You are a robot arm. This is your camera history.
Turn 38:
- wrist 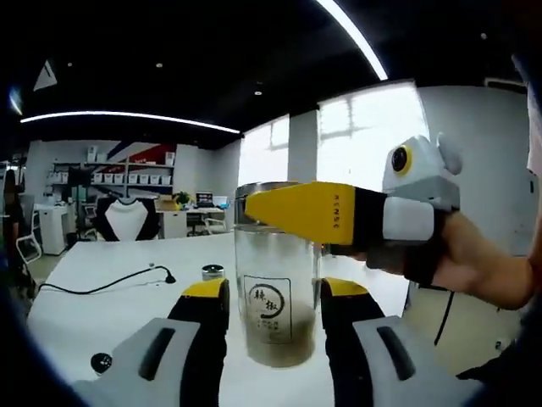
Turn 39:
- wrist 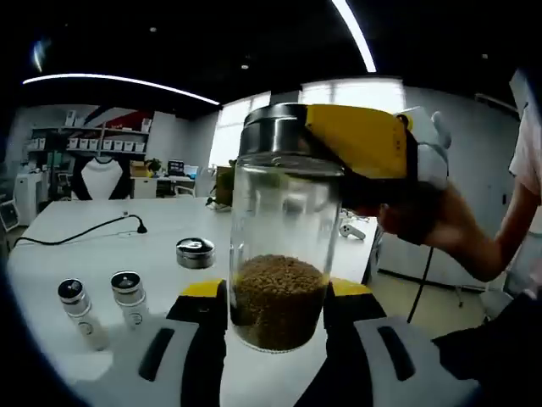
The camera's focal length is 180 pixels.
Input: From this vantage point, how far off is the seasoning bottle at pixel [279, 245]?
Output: 0.07 metres
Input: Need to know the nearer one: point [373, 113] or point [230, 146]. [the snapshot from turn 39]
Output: point [373, 113]
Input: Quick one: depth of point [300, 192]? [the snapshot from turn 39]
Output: 0.07 metres
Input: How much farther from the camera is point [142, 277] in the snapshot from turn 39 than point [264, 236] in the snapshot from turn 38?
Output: 0.18 metres
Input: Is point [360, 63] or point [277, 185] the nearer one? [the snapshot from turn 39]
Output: point [277, 185]
